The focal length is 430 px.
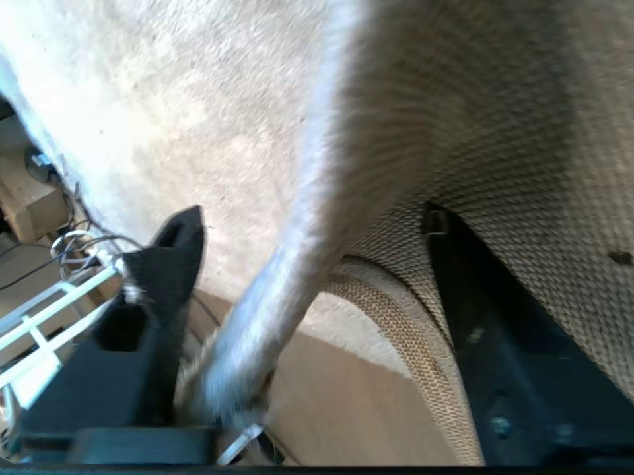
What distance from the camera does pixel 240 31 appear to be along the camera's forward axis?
330mm

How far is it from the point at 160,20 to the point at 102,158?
41.3 cm

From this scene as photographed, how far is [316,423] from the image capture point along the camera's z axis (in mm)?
791

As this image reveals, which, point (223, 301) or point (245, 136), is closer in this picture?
point (245, 136)

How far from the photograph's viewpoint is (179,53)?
1.308 feet

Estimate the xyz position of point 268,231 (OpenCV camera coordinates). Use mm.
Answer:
(-57, -6, 485)

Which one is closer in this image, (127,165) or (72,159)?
(127,165)

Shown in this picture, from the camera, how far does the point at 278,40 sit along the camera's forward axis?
31.0cm

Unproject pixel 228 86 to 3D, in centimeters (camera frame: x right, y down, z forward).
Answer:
(-8.1, -13.6, 38.0)

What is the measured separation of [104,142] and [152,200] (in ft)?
0.396

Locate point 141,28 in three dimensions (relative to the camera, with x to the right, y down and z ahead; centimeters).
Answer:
(-17.7, -21.1, 41.5)

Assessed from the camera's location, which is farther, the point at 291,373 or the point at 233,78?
the point at 291,373

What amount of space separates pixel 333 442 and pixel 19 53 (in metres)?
0.893

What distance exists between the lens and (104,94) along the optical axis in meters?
0.563

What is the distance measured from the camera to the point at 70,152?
2.702 ft

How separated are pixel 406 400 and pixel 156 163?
44.9 cm

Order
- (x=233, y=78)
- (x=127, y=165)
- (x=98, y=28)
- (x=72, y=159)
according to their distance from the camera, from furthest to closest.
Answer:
(x=72, y=159), (x=127, y=165), (x=98, y=28), (x=233, y=78)

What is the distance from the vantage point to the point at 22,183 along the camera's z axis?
113.2 centimetres

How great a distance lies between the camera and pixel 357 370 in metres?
0.552

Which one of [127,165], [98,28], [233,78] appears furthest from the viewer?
[127,165]

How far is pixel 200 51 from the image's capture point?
0.377 metres

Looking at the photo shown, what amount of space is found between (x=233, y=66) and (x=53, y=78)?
0.475 m

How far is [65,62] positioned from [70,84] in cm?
4.0
